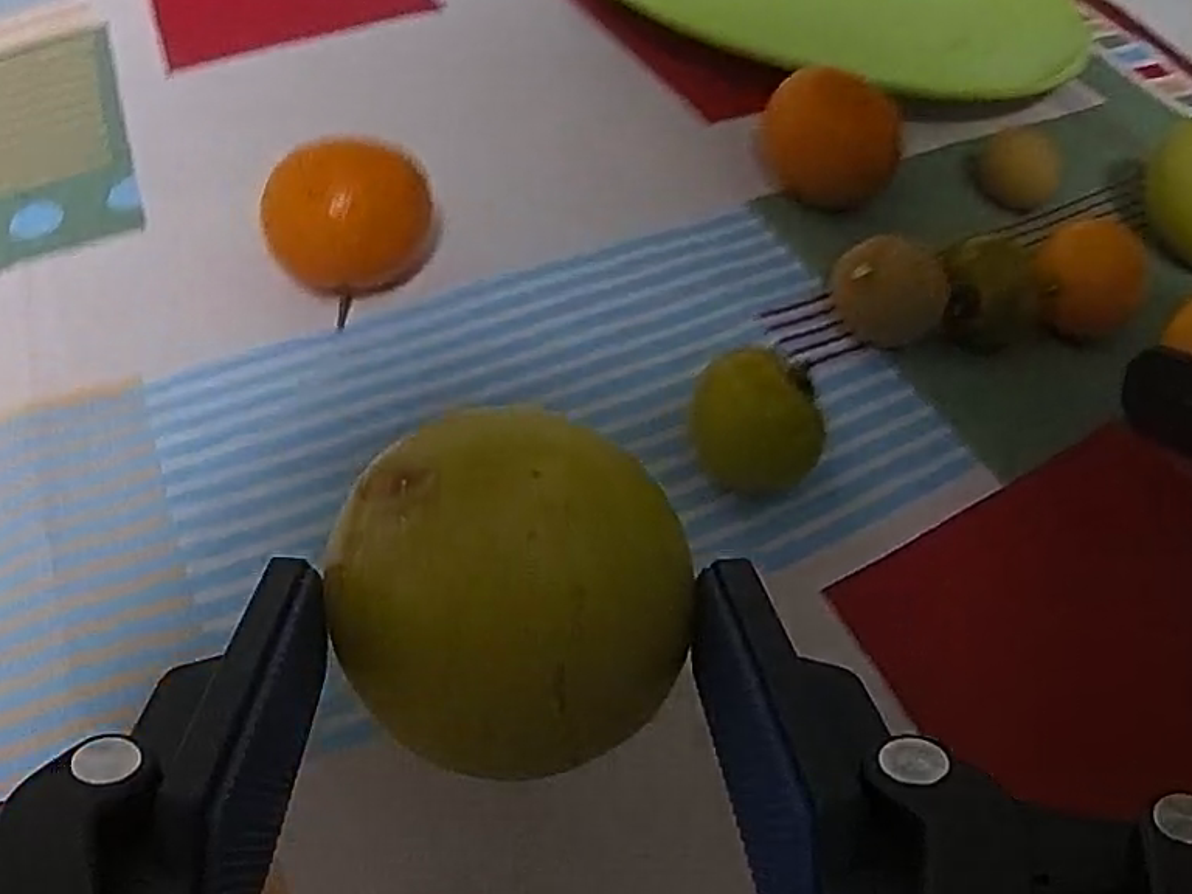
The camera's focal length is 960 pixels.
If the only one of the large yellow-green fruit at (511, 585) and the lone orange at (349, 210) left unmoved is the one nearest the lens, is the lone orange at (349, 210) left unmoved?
No
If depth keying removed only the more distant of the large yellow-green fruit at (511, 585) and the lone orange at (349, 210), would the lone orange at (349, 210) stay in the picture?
No
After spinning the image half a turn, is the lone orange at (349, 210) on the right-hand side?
Yes
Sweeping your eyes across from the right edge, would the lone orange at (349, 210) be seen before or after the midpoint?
After
